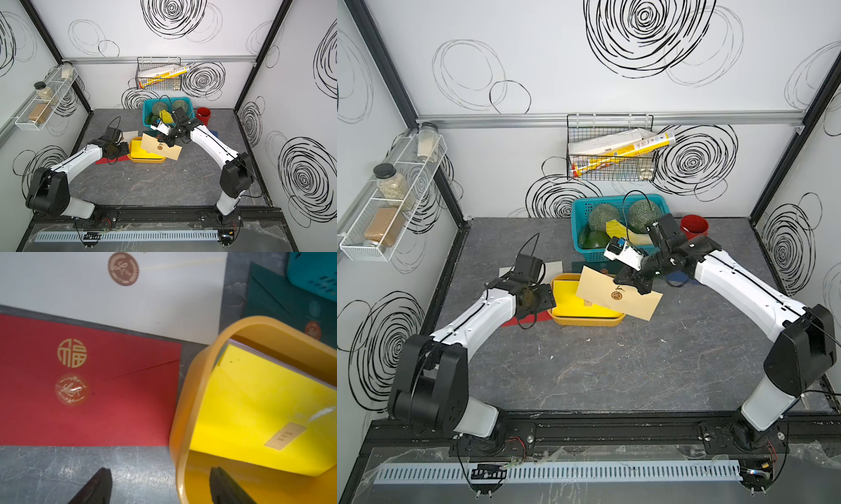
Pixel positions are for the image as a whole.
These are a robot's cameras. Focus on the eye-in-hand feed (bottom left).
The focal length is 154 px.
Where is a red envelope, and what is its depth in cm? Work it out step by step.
Location: (13, 403)
Edge pixels: (61, 445), (62, 323)
Span in the image = √((62 - 61)² + (445 - 323)²) = 122 px
Physical span ≈ 11.0 cm
Depth = focal length · physical span / span in the image = 154 · 11.0 / 122 = 13.9 cm
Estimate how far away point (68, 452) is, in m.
0.153
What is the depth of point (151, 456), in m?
0.172
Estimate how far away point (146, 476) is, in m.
0.173
